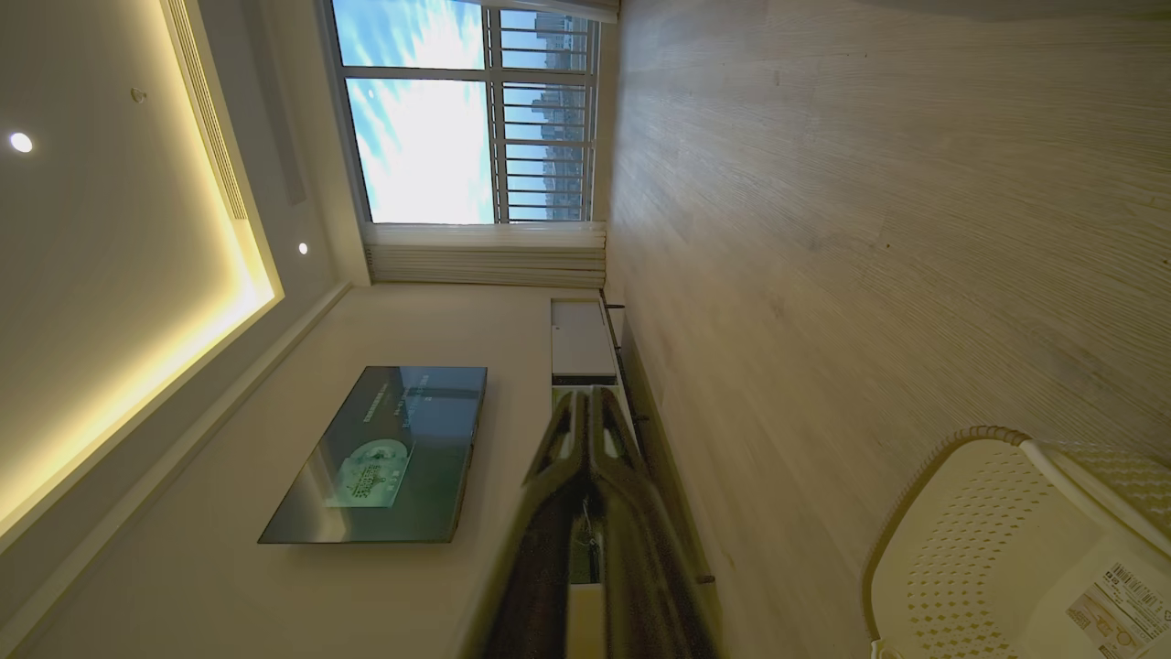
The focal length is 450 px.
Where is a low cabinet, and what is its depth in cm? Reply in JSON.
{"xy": [581, 342], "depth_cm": 242.8}
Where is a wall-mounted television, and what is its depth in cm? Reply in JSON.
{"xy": [384, 453], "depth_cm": 217.8}
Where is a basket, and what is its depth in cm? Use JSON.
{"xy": [997, 540], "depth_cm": 43.2}
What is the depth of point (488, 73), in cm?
378.6
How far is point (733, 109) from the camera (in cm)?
123.6
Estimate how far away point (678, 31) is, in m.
1.75
